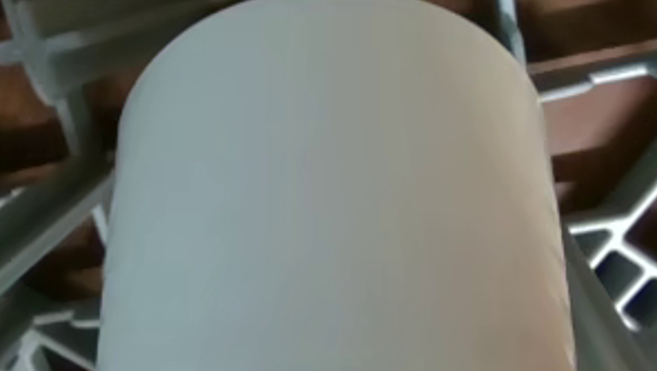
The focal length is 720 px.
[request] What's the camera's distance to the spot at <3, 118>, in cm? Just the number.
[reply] 19.9
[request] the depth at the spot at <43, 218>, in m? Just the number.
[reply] 0.156
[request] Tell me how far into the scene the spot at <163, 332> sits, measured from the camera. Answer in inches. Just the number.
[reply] 3.3
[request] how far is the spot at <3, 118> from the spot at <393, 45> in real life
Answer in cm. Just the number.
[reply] 14.4
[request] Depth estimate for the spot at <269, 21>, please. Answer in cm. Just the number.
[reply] 9.5
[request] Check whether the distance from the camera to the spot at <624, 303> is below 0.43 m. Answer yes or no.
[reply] Yes
